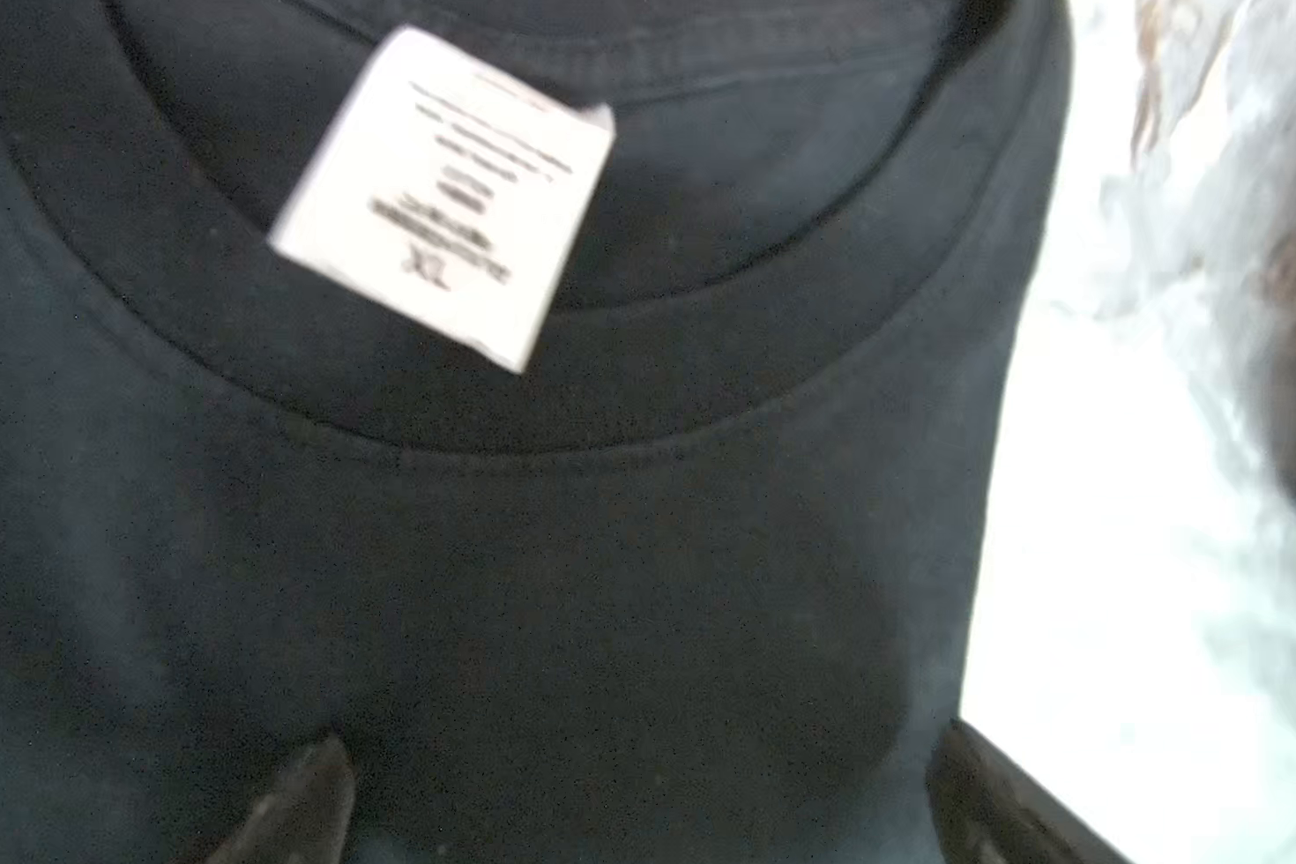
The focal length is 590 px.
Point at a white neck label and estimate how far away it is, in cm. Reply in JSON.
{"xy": [450, 197], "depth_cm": 8.3}
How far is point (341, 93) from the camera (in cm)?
9.3
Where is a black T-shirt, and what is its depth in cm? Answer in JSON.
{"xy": [541, 562], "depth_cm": 9.1}
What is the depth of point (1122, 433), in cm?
13.3
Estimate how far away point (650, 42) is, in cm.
10.6
